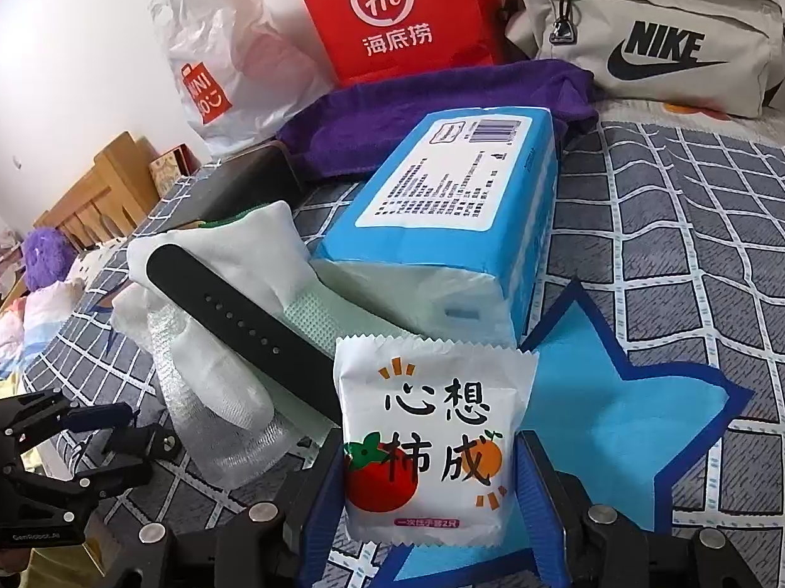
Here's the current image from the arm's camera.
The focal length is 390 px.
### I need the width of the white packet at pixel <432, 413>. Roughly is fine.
~5 cm

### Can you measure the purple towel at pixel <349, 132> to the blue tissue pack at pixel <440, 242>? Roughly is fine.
~35 cm

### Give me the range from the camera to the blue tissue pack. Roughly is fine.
~15 cm

